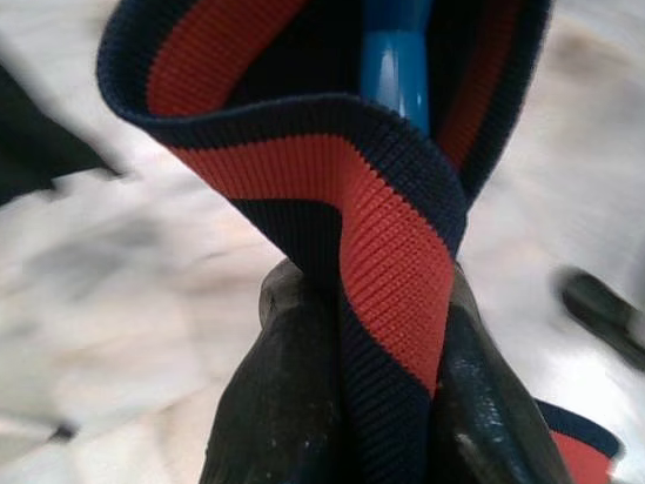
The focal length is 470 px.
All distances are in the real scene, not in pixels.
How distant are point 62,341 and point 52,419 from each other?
0.425 ft

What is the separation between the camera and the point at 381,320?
0.178ft

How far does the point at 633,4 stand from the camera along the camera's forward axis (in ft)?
2.73

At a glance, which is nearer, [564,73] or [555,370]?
[555,370]

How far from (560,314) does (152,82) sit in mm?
755

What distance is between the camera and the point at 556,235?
75.7cm

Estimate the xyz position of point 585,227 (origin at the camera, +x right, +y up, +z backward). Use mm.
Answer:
(428, 23, -758)

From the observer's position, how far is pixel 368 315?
5.5cm

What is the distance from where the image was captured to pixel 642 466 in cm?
60.6

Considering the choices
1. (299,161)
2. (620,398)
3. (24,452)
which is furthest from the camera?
(24,452)

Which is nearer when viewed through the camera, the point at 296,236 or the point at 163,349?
the point at 296,236

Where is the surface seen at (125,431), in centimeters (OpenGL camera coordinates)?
(-32.4, -31.2, -75.6)

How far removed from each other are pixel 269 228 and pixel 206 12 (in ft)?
0.10

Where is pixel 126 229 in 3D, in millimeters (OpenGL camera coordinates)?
(-348, 21, -832)

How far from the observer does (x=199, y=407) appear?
75.3 cm

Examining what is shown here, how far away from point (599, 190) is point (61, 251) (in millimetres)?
935

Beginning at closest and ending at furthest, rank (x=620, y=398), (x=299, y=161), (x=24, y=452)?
(x=299, y=161) < (x=620, y=398) < (x=24, y=452)

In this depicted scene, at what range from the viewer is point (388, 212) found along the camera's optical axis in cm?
5.4

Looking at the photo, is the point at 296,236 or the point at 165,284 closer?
the point at 296,236

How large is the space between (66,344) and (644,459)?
2.946 ft

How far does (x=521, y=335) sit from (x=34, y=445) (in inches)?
31.86

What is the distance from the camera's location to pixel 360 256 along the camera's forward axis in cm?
5.6

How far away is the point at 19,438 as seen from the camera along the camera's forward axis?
775 millimetres
